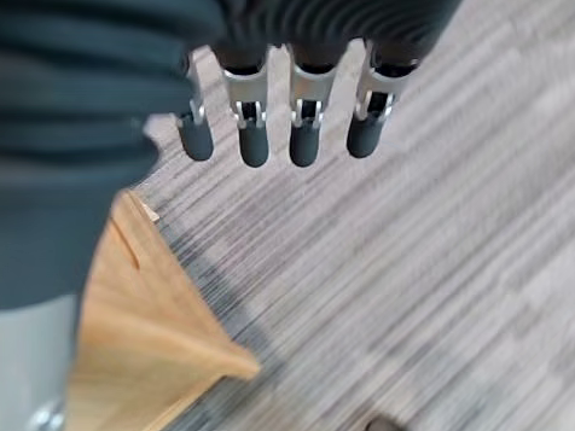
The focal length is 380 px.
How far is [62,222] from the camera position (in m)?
0.07

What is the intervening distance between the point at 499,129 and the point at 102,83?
2.669ft

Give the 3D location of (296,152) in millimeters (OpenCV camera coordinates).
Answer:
(4, -31, 186)

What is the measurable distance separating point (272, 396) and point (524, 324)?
41.1 cm

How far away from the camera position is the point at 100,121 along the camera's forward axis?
62 mm

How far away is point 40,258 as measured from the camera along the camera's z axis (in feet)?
0.22

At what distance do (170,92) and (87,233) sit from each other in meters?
0.03

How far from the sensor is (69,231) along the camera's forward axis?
6.9cm

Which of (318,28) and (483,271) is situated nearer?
(318,28)

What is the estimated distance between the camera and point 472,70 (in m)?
0.78

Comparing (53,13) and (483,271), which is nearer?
(53,13)

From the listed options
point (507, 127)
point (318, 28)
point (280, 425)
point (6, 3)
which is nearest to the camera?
point (6, 3)

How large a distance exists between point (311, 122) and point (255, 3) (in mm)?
98

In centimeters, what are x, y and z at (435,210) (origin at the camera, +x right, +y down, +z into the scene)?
(26.1, -0.9, 69.1)

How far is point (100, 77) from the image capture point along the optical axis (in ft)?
0.19

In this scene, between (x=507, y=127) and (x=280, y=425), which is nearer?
(x=280, y=425)

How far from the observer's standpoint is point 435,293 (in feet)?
2.15

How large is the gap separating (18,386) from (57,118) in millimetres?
59

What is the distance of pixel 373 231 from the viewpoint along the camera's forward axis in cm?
68.6

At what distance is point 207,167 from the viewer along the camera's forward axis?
2.445 ft

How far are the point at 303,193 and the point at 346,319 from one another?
0.777ft

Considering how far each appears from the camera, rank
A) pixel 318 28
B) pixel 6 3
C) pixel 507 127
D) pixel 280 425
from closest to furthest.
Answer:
pixel 6 3 < pixel 318 28 < pixel 280 425 < pixel 507 127

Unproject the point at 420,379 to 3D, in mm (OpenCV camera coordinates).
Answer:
(209, 259, 614)
